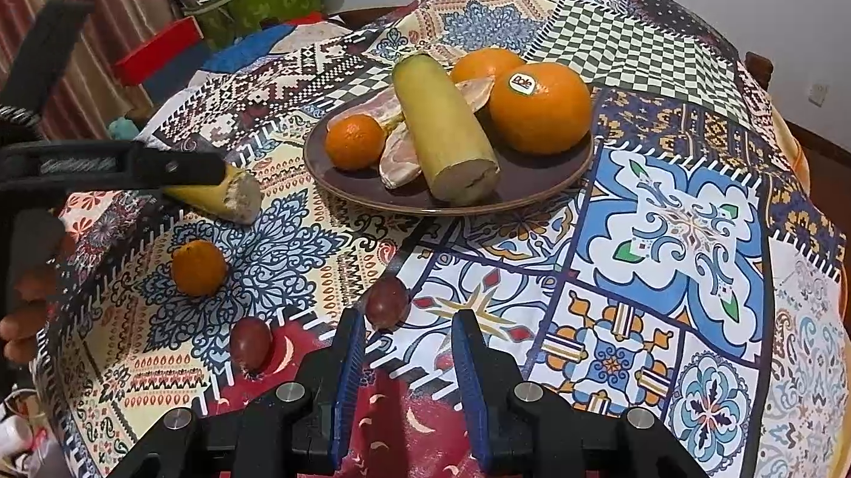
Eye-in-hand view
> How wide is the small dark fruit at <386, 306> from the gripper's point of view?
0.8 in
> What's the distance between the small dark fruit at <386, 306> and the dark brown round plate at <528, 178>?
4.3 in
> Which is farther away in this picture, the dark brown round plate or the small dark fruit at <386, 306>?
the dark brown round plate
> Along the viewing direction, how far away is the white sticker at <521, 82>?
7.8 in
